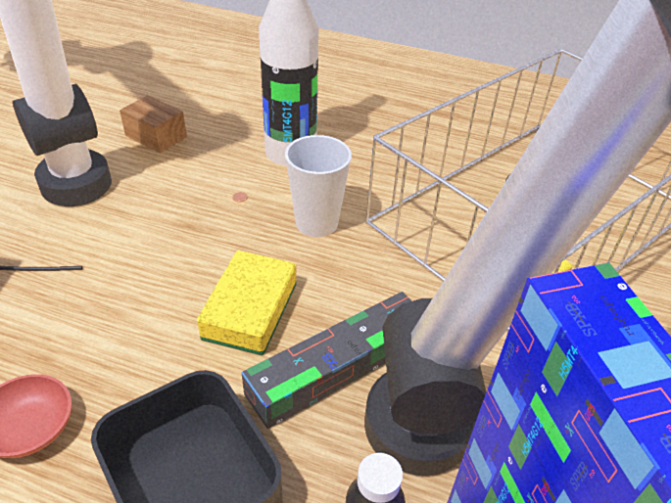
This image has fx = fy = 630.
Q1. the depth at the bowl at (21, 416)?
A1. ~60.0 cm.

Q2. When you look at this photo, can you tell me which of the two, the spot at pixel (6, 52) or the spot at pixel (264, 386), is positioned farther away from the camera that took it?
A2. The spot at pixel (6, 52).

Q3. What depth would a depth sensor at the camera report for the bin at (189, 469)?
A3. ~56.8 cm.

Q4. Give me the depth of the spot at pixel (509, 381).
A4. ~39.0 cm.

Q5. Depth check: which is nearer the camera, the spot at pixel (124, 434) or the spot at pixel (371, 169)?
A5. The spot at pixel (124, 434).

